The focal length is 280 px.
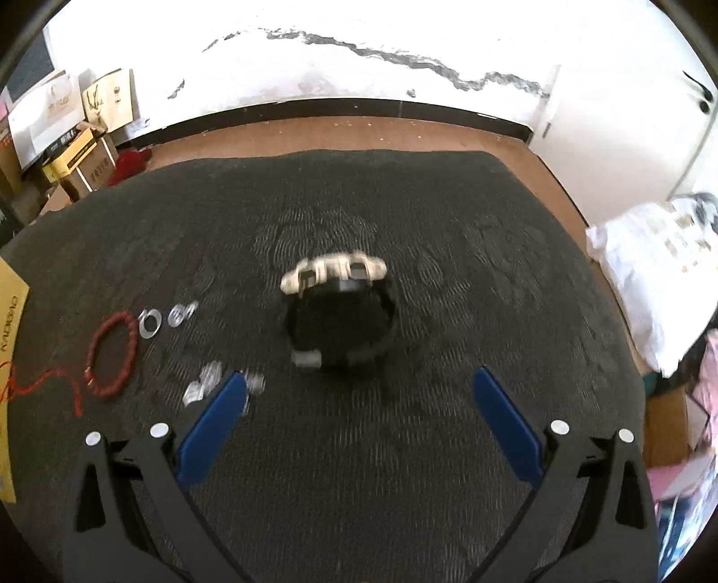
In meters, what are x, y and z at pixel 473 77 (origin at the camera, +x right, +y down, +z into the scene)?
(0.564, -1.088, 0.983)

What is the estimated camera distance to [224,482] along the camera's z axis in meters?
0.113

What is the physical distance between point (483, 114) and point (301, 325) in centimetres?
158.4

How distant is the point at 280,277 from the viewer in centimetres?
18.1

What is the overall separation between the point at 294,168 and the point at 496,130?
1.525 meters

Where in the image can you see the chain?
(210, 381)

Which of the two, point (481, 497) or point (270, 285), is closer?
point (481, 497)

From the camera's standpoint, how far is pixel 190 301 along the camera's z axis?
0.548ft

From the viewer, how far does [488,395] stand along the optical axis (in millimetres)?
92

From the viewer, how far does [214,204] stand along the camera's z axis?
0.707 ft

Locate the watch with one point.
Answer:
(340,309)

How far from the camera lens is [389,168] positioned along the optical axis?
251 millimetres

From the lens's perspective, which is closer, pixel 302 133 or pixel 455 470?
pixel 455 470

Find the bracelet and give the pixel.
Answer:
(112, 354)

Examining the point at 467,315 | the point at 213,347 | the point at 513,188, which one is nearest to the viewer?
the point at 213,347

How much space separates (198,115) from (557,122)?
187.8 cm

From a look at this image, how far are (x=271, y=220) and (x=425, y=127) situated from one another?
4.313ft

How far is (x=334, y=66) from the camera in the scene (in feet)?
3.122

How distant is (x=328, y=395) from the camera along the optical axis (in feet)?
0.475

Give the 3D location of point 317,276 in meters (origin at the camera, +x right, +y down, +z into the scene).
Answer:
(-0.021, -0.008, 0.130)
